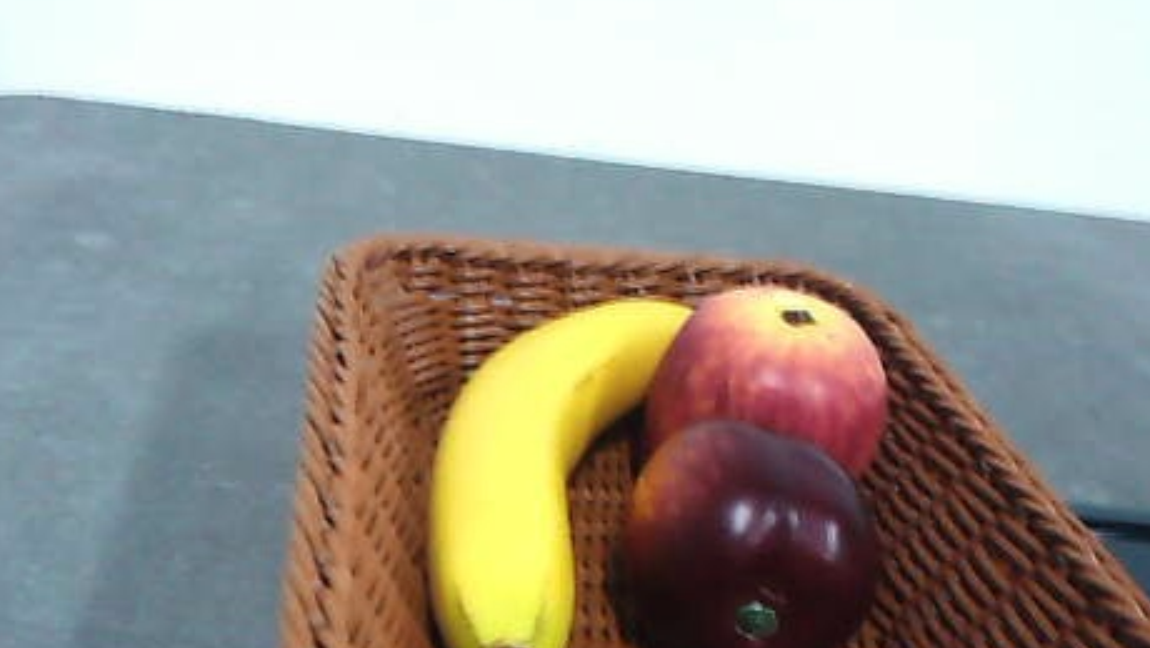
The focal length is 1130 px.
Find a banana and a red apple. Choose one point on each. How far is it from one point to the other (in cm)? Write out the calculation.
Banana: pixel (531, 411), depth: about 32.5 cm
Red apple: pixel (768, 356), depth: about 32.2 cm
Difference across the image: about 6.9 cm
Depth difference = 32.5 - 32.2 = 0.3 cm
Distance = sqrt(difference across the image^2 + depth difference^2) = sqrt(6.9^2 + 0.3^2) = 6.9 cm
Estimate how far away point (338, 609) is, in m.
0.22
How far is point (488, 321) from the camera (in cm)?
40.1
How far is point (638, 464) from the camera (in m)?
0.38
